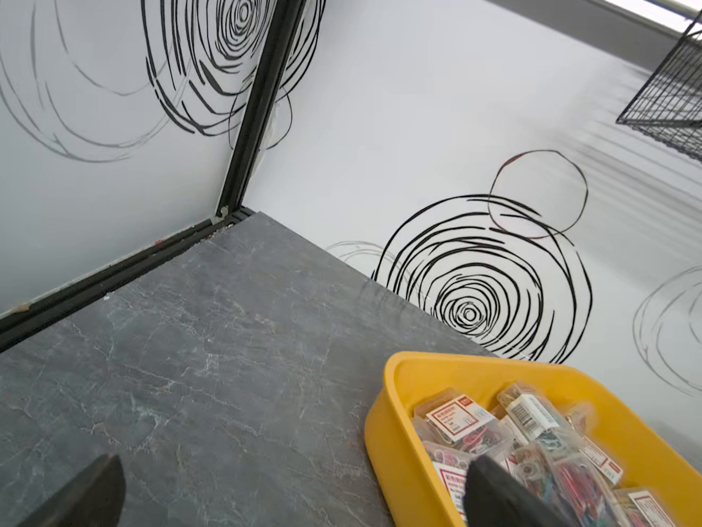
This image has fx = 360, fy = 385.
Is the spot at pixel column 143, row 81 nearer to the point the photo was taken from than the spot at pixel column 634, row 103?
Yes.
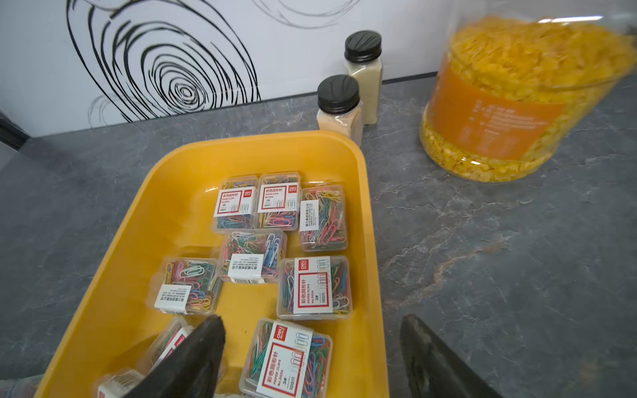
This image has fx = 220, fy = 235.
Is the spot at pixel column 477, row 83 nearer to the point the photo was taken from than the spot at pixel column 323, row 66?
Yes.
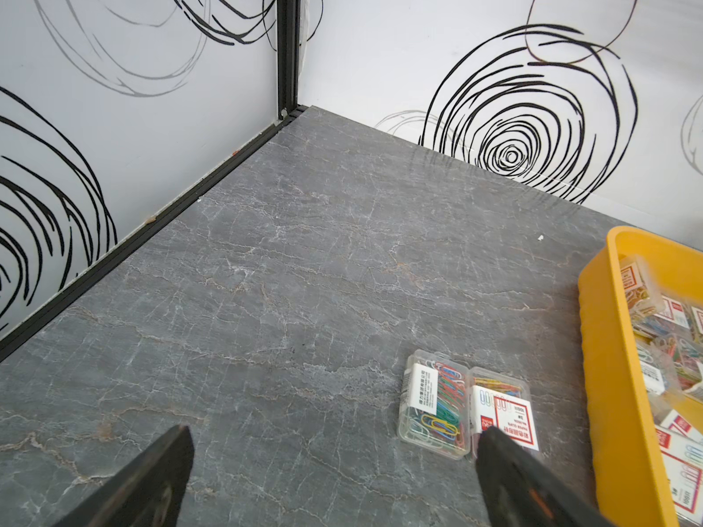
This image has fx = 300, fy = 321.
Is the spot at pixel column 514, row 367 nearer to the point the photo was taken from than the spot at pixel column 421, row 380?
No.
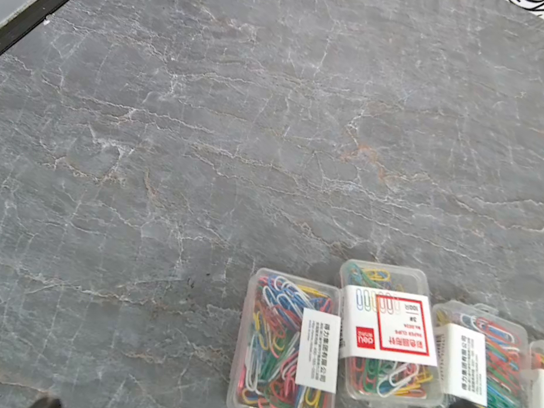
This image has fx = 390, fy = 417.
Is the spot at pixel column 422, row 239 nearer to the point the photo was taken from than the spot at pixel column 304, row 307?
No.
